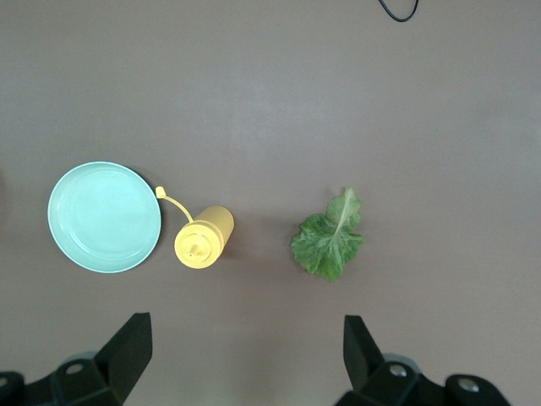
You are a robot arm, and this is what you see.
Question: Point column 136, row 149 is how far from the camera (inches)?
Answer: 22.8 in

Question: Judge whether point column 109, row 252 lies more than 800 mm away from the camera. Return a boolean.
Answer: false

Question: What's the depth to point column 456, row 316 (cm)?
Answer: 62.8 cm

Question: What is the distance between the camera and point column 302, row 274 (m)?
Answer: 0.613 m

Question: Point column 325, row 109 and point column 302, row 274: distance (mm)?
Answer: 302 mm

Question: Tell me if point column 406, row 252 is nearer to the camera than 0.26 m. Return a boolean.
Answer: false

